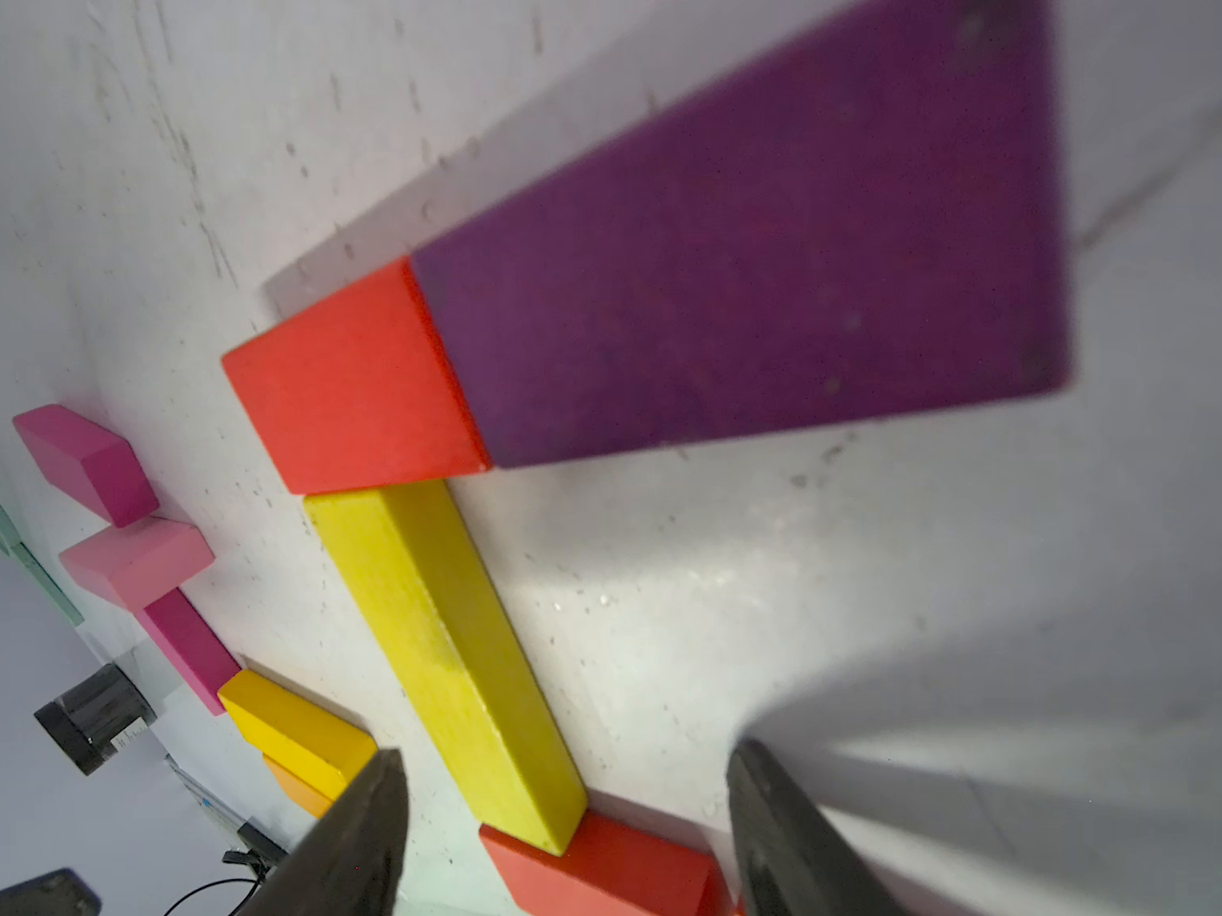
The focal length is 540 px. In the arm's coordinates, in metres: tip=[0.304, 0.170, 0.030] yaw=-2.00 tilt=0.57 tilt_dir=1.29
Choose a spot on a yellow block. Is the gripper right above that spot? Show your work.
Yellow block: pixel (446, 657)
Going straight down, the gripper lands at: (615, 697)
Offset right in the picture ≈ -0.030 m
Offset up in the picture ≈ 0.008 m
Picture right, in the arm's axes = (cos(yaw), sin(yaw)) = (cos(-2.00), sin(-2.00)) = (-0.416, -0.909)
Picture up, in the arm's axes = (-sin(yaw), cos(yaw)) = (0.909, -0.416)
Move = offset right × picture right + offset up × picture up = -0.030 × (-0.416, -0.909) + 0.008 × (0.909, -0.416) = (0.020, 0.024) m
New position = tip + move = (0.304, 0.170) + (0.020, 0.024) = (0.324, 0.194) m
Distance to move = √(0.020² + 0.024²) = 0.031 m
Lined up (within 0.02 m)? 0.031 ≥ 0.02, so no
